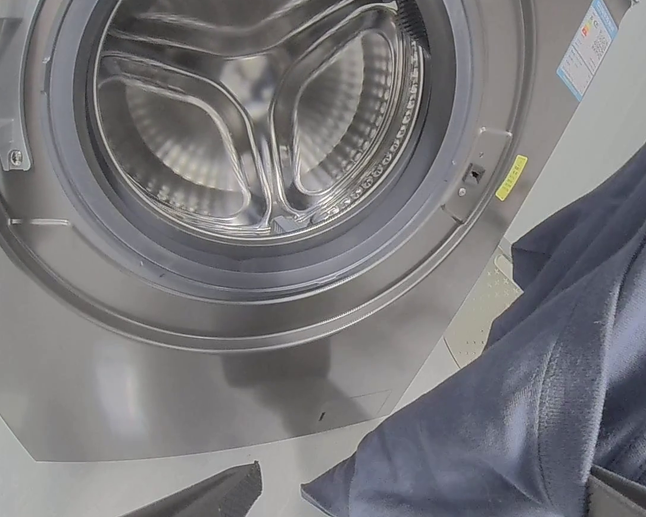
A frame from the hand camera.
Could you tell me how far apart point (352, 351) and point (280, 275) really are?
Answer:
5.9 in
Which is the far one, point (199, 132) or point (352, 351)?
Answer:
point (199, 132)
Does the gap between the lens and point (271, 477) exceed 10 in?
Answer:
yes
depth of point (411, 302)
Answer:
14.3 in
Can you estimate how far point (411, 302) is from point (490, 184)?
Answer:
6.5 in
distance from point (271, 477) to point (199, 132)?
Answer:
20.6 in
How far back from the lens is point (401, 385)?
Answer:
19.0 in
